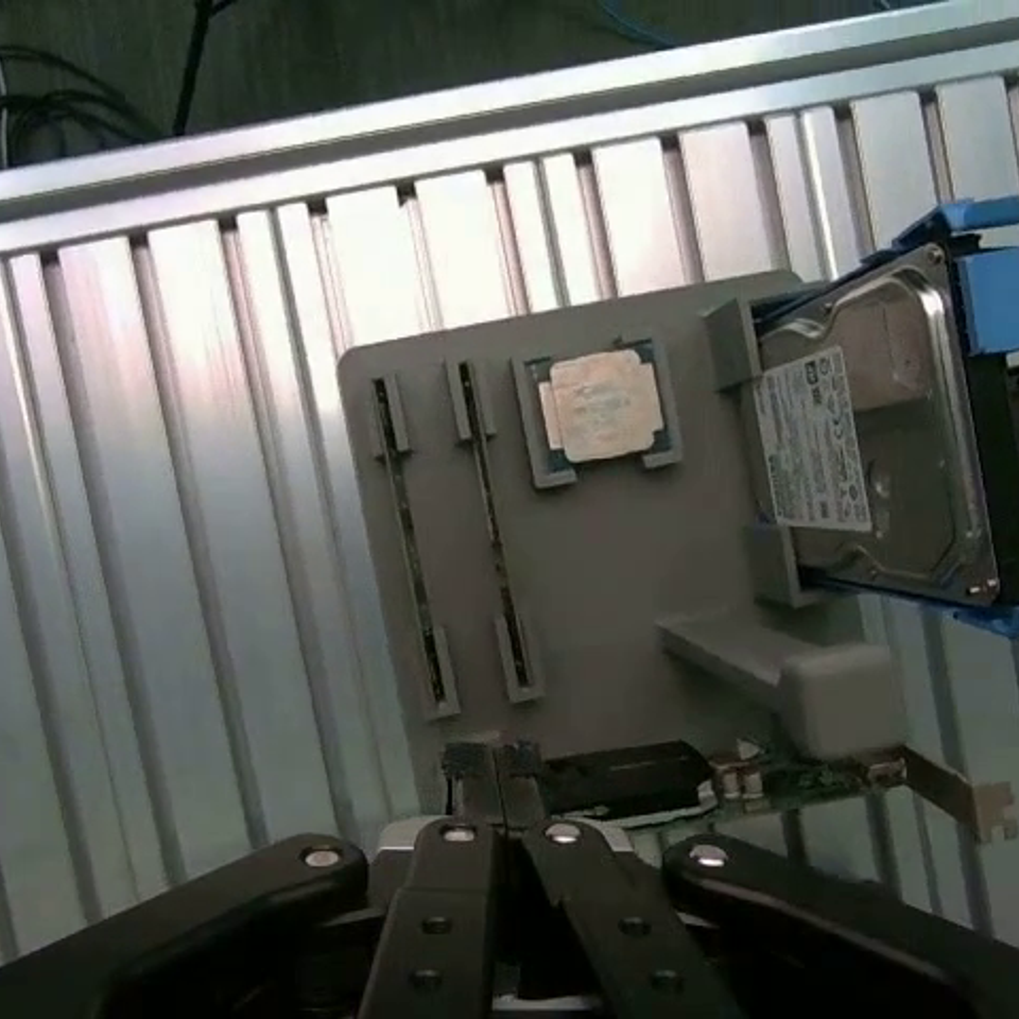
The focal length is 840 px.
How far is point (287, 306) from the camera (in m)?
0.37
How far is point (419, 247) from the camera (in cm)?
37.4
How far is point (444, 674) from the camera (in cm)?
34.4
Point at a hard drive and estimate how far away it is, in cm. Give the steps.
Location: (899, 444)
Endpoints: (868, 272), (921, 597)
Size in the image = sqrt((921 - 868)^2 + (597 - 272)^2) = 329 px
Actual size: about 10.1 cm
Distance from the camera = focal length * actual size / size in the image = 840 * 10.1 / 329 = 25.8 cm
